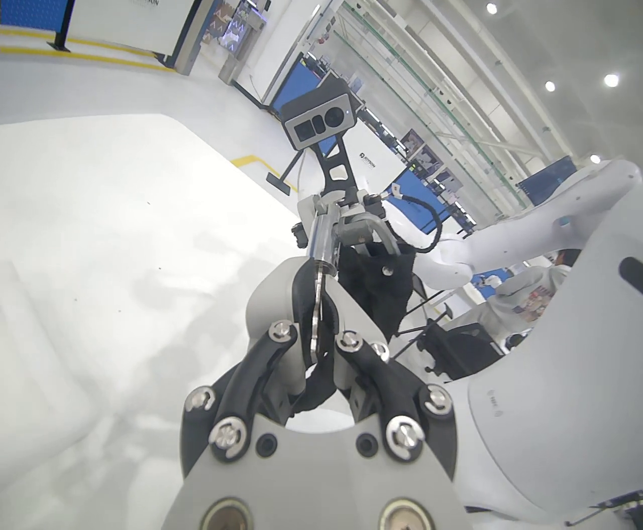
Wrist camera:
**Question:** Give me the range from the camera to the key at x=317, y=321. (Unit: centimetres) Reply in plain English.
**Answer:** The range from the camera to the key at x=317, y=321 is 11.6 cm.

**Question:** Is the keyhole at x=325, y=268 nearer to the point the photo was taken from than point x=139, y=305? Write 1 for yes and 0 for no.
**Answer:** 1

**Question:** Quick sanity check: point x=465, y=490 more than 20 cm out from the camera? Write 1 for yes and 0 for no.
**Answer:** 1

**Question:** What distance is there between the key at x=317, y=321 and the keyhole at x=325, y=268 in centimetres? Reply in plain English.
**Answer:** The Euclidean distance from the key at x=317, y=321 to the keyhole at x=325, y=268 measures 3.4 cm.

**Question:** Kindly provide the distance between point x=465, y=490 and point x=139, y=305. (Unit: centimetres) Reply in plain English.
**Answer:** A straight line from point x=465, y=490 to point x=139, y=305 would be 49.0 cm long.

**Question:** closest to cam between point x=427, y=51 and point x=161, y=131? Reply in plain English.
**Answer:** In this photo, of point x=427, y=51 and point x=161, y=131, the one closer to the camera is point x=161, y=131.

